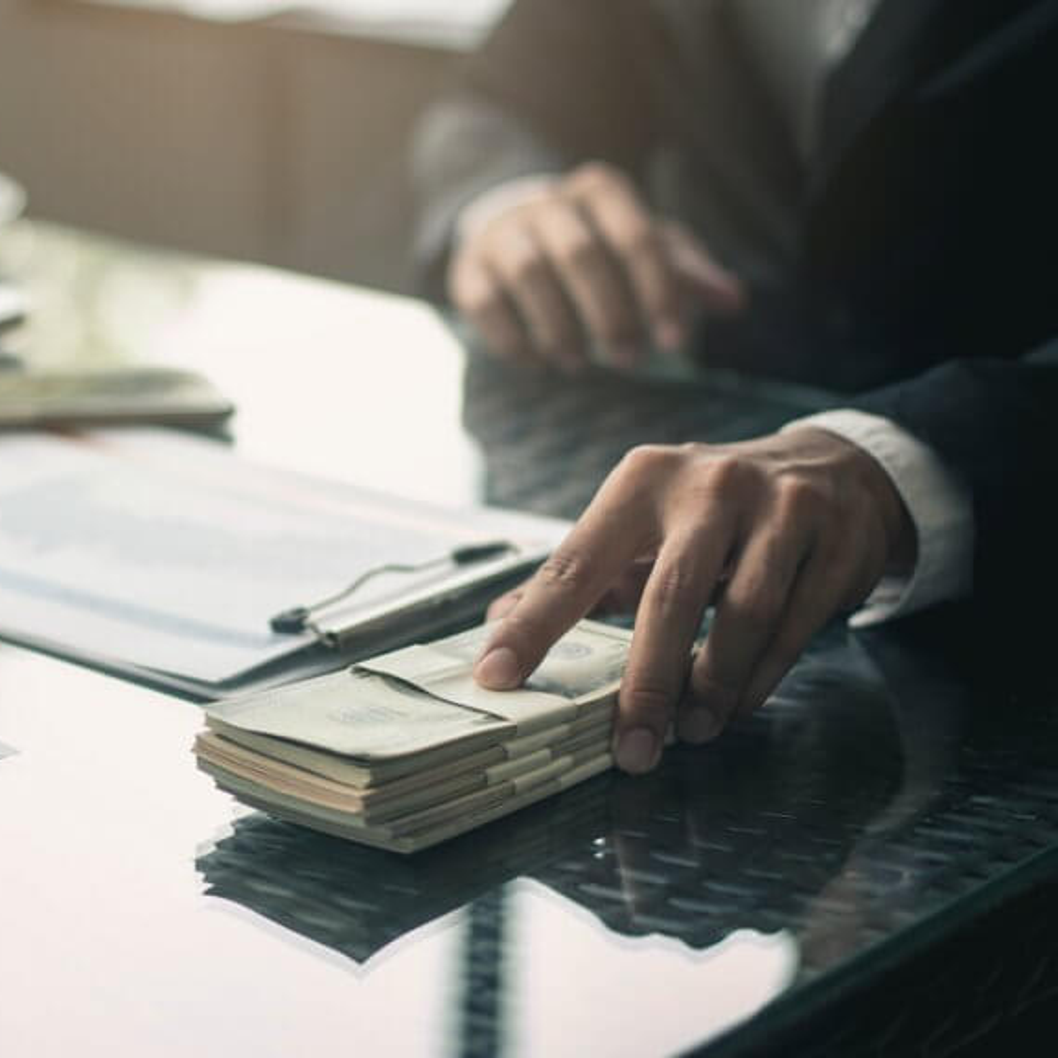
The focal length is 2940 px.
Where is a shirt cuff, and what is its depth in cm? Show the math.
Pixel: (922, 506)
Edges: (876, 416), (943, 600)
Span in the image = √((943 − 876)² + (600 − 416)²) = 196 px
Physical span ≈ 6.2 cm
Distance from the camera = focal length × physical span ÷ span in the image = 2940 × 6.2 ÷ 196 = 93.0 cm
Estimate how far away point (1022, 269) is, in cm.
124.3
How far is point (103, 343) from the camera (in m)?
1.206
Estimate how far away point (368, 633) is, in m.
0.897
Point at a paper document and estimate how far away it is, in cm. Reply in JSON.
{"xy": [80, 534], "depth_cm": 97.9}
